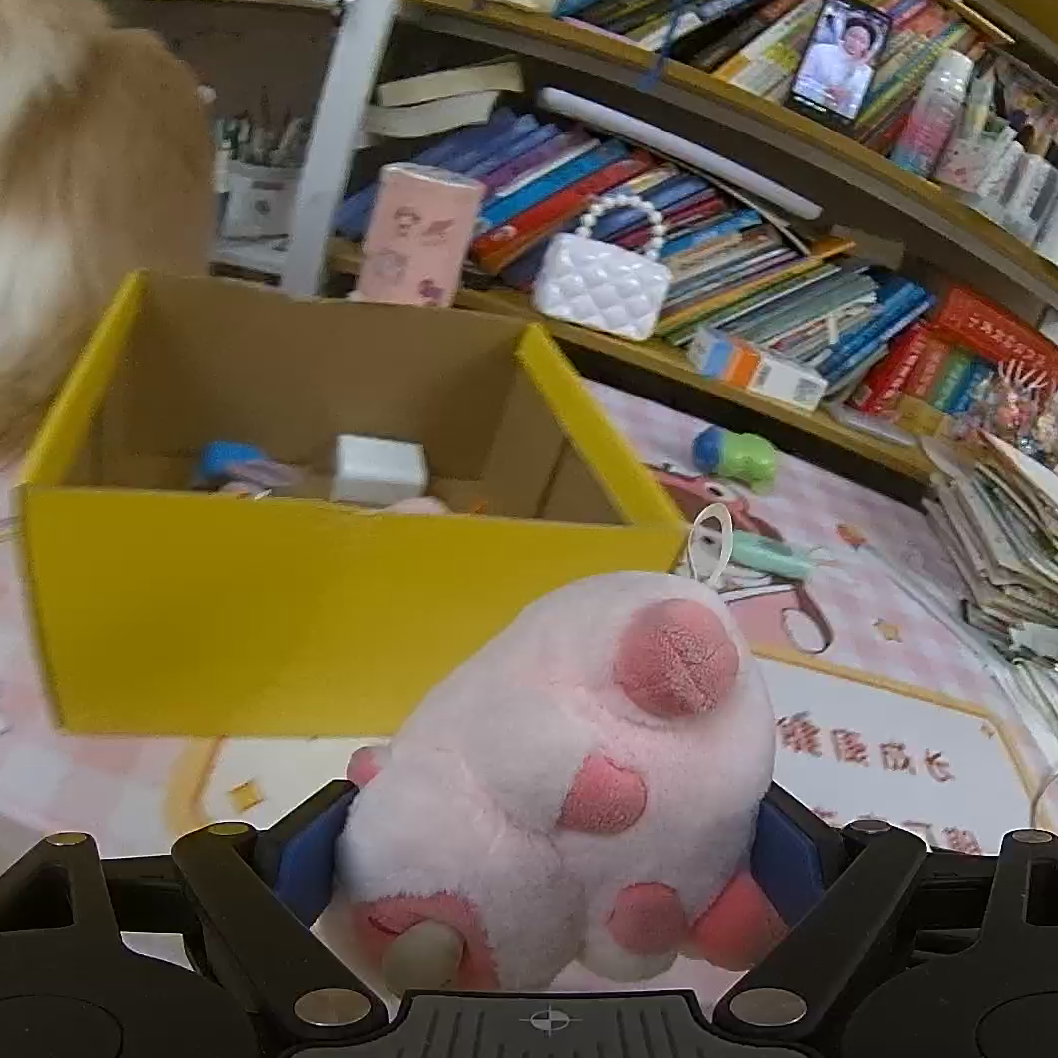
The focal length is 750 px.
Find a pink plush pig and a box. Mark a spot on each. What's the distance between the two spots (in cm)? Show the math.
Pink plush pig: at (564, 805), depth: about 11.2 cm
Box: at (182, 612), depth: about 23.4 cm
Offset in the image plane: about 13.3 cm
Depth offset = 23.4 - 11.2 = 12.2 cm
Distance = sqrt(offset in the image plane^2 + depth offset^2) = sqrt(13.3^2 + 12.2^2) = 18.0 cm
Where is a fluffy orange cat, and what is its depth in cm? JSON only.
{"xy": [28, 153], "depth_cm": 28.8}
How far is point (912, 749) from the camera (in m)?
0.437
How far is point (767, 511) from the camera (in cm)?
63.1
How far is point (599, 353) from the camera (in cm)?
74.7
